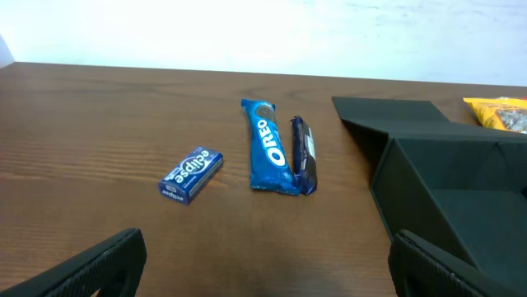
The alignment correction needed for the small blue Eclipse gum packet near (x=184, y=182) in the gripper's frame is 9.0 cm left and 9.1 cm down.
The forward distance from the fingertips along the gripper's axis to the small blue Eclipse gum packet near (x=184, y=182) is 17.7 cm.
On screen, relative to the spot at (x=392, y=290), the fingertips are higher.
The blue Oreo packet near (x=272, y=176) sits 20.5 cm from the gripper's fingertips.
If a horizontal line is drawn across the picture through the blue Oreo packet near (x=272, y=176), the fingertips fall below it.
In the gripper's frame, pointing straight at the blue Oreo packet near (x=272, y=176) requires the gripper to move down.
